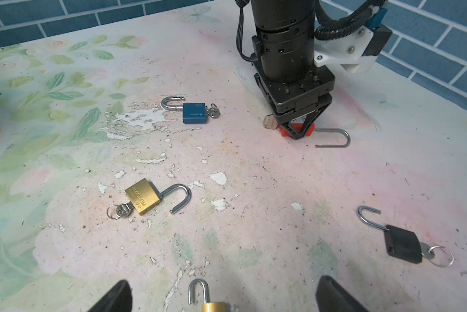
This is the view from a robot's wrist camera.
A tray lid slides in from the camera's right side. Which is hidden last: the blue padlock seen at column 196, row 114 or the black padlock seen at column 403, row 246? Answer: The blue padlock.
If rows were numbered upward starting from the bottom edge, which of the blue padlock seen at column 196, row 114 or the black padlock seen at column 403, row 246 would be in a higher-numbered row? Answer: The blue padlock.
If this photo were printed on clear film and viewed from the back, would the blue padlock seen at column 196, row 114 be on the left or right of the black padlock seen at column 403, row 246? Answer: Right.
